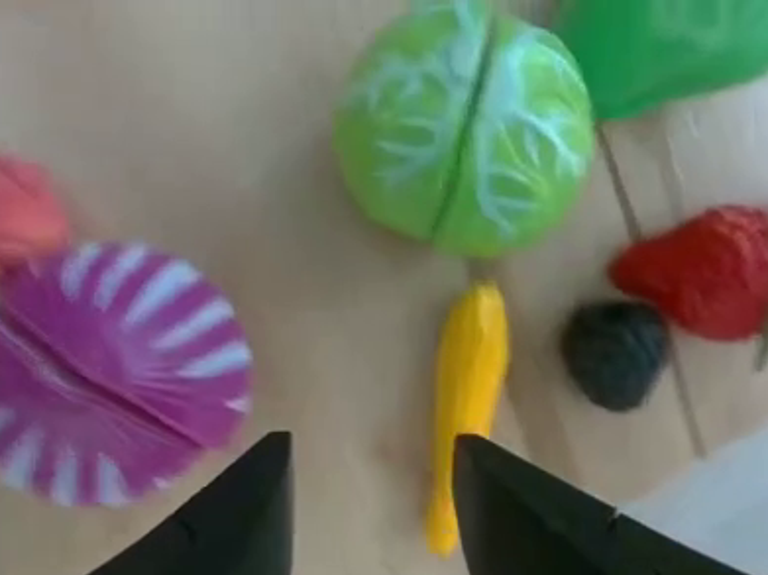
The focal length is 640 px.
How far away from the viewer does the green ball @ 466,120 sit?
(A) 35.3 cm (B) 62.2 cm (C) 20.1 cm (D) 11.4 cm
(D)

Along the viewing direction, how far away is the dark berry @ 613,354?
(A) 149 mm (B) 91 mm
(A)

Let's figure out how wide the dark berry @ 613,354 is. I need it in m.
0.024 m

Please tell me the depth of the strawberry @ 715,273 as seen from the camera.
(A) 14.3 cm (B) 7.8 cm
(A)

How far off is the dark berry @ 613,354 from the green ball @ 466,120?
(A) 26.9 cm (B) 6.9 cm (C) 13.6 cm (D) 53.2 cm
(B)

